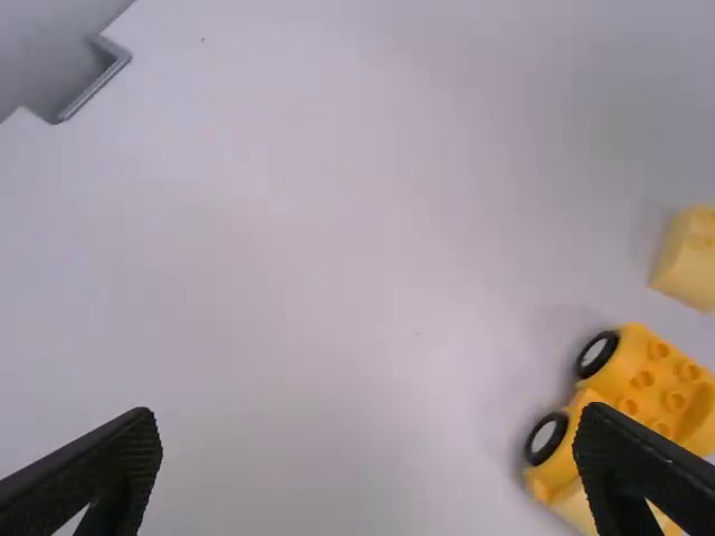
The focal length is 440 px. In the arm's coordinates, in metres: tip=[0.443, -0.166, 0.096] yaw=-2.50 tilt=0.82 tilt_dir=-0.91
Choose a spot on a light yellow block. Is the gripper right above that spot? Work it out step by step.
Light yellow block: at (684, 276)
Where the gripper would land: (374, 434)
Error right in the picture: about 0.160 m
Error up in the picture: about 0.075 m
Picture right, in the arm's axes = (cos(yaw), sin(yaw)) = (cos(-2.50), sin(-2.50)) = (-0.801, -0.598)
Picture up, in the arm's axes = (-sin(yaw), cos(yaw)) = (0.598, -0.801)
Move = error right * picture right + error up * picture up = 0.160 * (-0.801, -0.598) + 0.075 * (0.598, -0.801) = (-0.083, -0.156) m
New position = tip + move = (0.443, -0.166) + (-0.083, -0.156) = (0.360, -0.322) m
Distance to move = sqrt((-0.083)^2 + (-0.156)^2) = 0.177 m
Lined up (within 0.02 m)? 0.177 >= 0.02, so no
